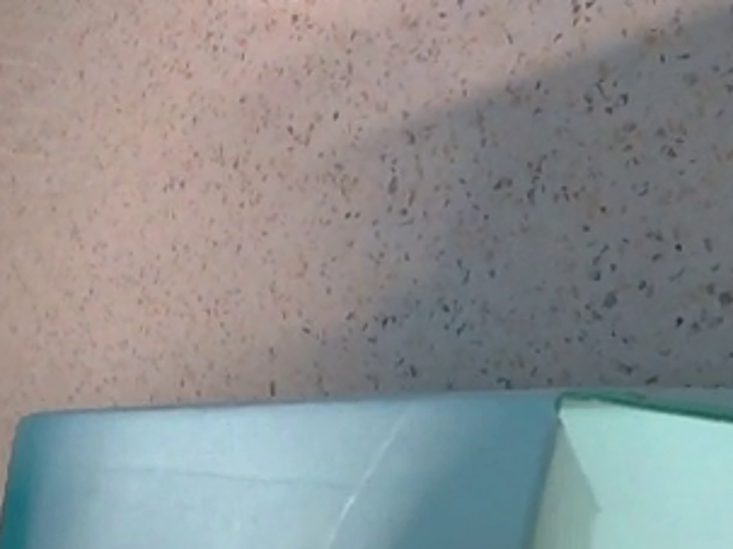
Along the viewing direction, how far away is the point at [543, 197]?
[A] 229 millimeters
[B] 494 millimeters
A
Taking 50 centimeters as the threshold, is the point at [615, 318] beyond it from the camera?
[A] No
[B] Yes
A
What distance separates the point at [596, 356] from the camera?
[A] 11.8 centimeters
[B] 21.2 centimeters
B
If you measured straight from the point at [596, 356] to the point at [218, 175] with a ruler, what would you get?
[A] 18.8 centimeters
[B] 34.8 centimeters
A
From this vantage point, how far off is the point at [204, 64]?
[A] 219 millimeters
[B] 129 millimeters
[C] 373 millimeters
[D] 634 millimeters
C
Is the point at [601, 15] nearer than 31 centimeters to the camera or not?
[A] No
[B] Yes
B
